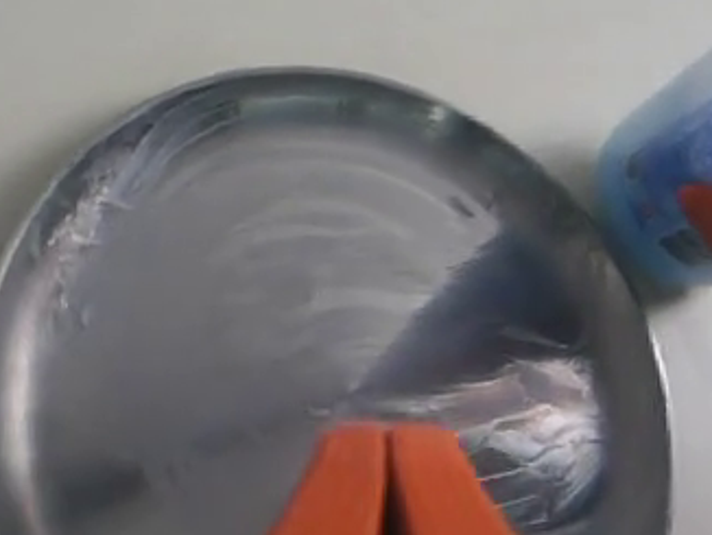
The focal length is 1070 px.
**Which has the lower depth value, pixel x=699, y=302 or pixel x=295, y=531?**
pixel x=295, y=531

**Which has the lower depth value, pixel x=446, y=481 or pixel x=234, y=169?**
pixel x=446, y=481

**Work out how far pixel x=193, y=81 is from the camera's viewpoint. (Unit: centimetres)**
roughly 40.4cm

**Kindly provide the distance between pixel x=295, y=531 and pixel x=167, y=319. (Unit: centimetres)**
roughly 29.3cm

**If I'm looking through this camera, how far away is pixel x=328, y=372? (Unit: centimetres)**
roughly 39.5cm

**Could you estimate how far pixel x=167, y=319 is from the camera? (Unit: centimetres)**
roughly 37.8cm

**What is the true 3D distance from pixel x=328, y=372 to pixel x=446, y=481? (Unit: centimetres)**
roughly 29.3cm

